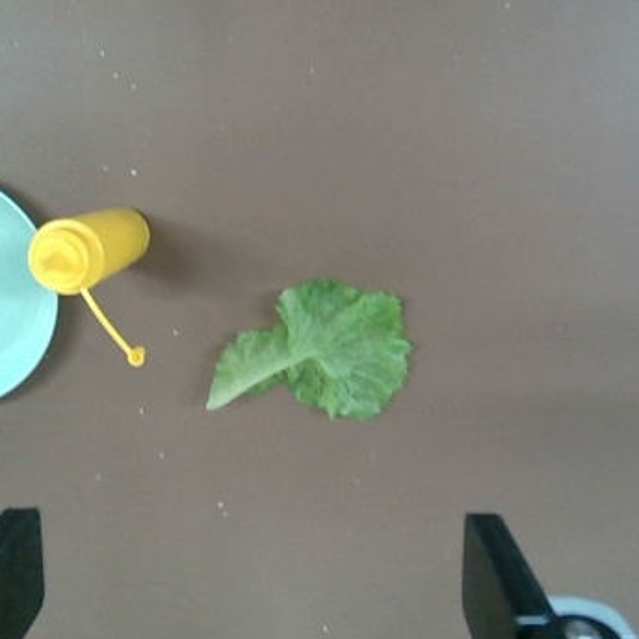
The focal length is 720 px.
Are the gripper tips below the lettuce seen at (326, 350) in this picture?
yes
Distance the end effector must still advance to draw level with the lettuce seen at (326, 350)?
around 414 millimeters
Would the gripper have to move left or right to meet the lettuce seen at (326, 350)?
right
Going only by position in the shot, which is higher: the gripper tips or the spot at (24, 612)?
the gripper tips
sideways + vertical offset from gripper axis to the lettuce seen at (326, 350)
29 millimeters to the right, 54 millimeters down
